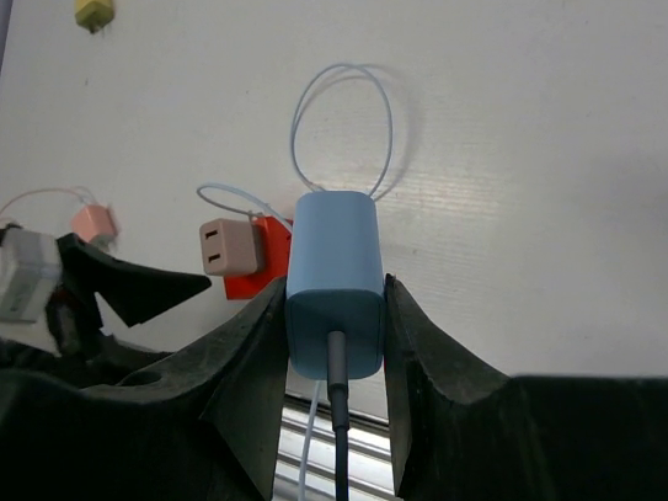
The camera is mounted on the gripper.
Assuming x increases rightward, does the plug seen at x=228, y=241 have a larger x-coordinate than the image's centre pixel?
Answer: No
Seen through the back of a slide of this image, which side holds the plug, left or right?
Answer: Right
